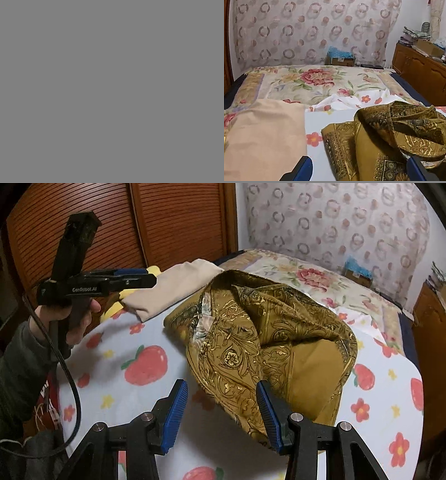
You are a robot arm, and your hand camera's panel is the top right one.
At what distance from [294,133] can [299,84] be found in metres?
0.830

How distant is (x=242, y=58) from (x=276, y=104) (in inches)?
77.11

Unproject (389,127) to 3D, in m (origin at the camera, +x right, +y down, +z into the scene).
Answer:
(0.067, 0.045, 0.175)

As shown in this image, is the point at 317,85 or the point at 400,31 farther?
the point at 400,31

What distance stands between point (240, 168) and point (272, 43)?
1913mm

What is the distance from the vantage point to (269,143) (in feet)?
0.668

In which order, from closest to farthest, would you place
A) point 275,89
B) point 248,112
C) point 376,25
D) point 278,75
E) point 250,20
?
point 248,112
point 275,89
point 278,75
point 250,20
point 376,25

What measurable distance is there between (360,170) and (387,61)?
7.427 feet

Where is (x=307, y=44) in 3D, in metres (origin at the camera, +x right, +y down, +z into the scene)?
(-0.373, -0.618, 1.902)

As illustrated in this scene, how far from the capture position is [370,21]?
1.889 m

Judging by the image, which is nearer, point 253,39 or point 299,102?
point 299,102

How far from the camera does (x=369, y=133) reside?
0.198 meters

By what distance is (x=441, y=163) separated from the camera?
0.409 feet

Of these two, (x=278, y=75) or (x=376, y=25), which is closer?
(x=278, y=75)

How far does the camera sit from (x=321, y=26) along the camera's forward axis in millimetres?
1833

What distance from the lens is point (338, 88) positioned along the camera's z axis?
3.377 ft

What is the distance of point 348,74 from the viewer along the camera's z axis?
1.262 metres

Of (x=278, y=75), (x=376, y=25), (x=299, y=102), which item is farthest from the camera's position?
(x=376, y=25)

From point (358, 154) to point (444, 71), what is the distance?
157.7 cm

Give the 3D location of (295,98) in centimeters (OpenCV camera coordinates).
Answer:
(-23.1, 4.2, 86.3)

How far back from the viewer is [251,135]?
21.3cm

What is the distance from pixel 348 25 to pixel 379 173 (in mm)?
1987

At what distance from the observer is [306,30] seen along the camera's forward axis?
71.66 inches
